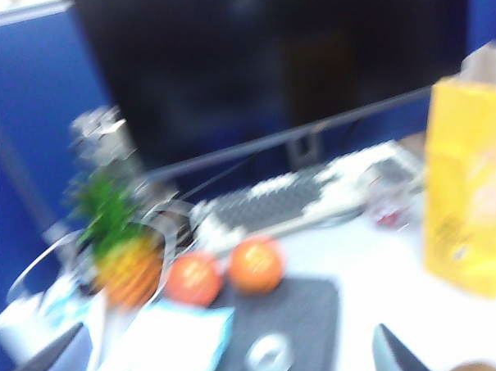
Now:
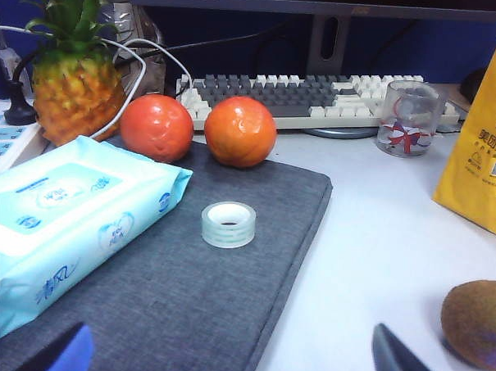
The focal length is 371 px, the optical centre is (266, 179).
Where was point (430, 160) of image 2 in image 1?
[415, 226]
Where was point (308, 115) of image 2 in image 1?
[303, 214]
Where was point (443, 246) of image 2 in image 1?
[435, 320]
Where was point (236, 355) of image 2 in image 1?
out of view
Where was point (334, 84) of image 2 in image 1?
[315, 178]
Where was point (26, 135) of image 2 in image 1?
[96, 311]
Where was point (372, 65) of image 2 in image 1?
[345, 143]
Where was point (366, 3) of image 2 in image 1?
[322, 120]
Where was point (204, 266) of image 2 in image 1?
out of view
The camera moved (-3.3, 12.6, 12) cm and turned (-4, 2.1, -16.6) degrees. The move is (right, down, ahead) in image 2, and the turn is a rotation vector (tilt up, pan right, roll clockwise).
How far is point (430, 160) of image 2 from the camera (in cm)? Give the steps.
In image 1: (415, 226)
Lens distortion: small
Corrected for the turn = (415, 226) rotated by (4, -2.1, 16.6) degrees = (383, 237)
Disparity in y = 237 - 160 = 77 px
Pixels from centre = 237 - 179 = 58 px
Depth = (focal length × move down - pixels from centre × move ahead) / disparity = (371 × 12.6 - 58 × 12) / 77 = (4674.6 - 696) / 77 = 3978.6 / 77 = 51.7 cm
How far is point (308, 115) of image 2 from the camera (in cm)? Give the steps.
In image 1: (303, 214)
Lens distortion: small
Corrected for the turn = (303, 214) rotated by (4, -2.1, 16.6) degrees = (282, 195)
Disparity in y = 195 - 115 = 80 px
Pixels from centre = 195 - 179 = 16 px
Depth = (focal length × move down - pixels from centre × move ahead) / disparity = (371 × 12.6 - 16 × 12) / 80 = (4674.6 - 192) / 80 = 4482.6 / 80 = 56.0 cm
